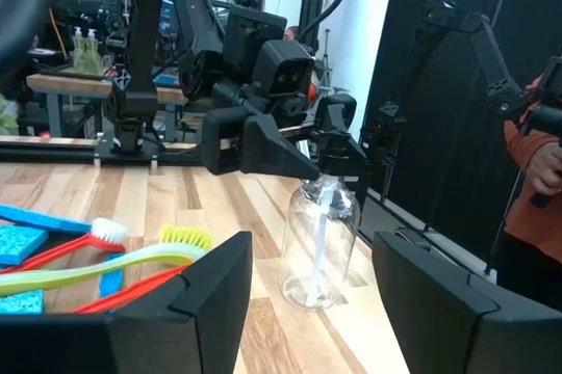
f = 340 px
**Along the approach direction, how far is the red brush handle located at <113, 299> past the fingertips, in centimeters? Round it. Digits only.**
16

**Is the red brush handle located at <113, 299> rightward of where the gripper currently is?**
No.

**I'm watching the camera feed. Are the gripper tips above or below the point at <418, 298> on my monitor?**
Above.

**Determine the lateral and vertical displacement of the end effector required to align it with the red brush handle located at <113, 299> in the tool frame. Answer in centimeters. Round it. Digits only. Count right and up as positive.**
[-17, -15]

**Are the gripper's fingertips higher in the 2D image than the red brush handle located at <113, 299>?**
Yes.

